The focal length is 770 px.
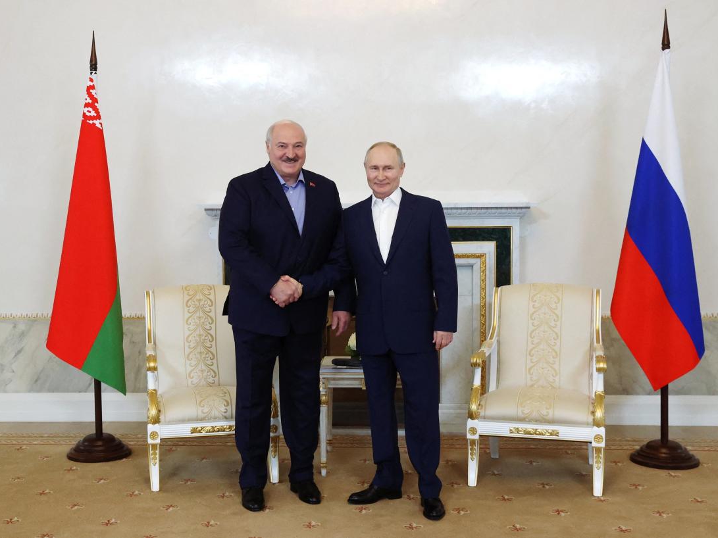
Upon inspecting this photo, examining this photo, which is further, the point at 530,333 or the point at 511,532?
the point at 530,333

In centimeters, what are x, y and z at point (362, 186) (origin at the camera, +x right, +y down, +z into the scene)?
(3, -59, 553)

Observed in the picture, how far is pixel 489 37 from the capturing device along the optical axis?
18.0ft

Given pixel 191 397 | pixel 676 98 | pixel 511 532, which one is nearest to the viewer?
pixel 511 532

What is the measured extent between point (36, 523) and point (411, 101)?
3596 millimetres

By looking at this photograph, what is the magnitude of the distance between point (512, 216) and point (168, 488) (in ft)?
9.31

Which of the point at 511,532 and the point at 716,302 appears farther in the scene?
the point at 716,302

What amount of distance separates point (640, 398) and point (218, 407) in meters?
3.07

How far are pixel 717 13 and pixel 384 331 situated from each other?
3.61 m

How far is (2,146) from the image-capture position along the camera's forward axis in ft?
18.6

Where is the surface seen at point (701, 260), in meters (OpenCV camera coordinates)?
(2.41, -0.06, 5.42)

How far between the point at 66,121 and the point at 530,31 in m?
3.40

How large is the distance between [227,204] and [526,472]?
7.32ft

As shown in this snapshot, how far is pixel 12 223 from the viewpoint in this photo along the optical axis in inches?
224

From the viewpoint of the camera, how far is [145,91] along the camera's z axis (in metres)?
5.59

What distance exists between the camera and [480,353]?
14.1 ft

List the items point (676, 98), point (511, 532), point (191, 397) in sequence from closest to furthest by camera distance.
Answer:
point (511, 532), point (191, 397), point (676, 98)

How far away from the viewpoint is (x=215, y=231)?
5477 millimetres

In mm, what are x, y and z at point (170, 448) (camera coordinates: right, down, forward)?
(-1195, 1139, 4888)

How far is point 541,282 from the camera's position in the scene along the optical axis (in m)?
5.36

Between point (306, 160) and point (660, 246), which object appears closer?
point (660, 246)

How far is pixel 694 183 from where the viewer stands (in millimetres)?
5403

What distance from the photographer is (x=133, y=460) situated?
15.3ft
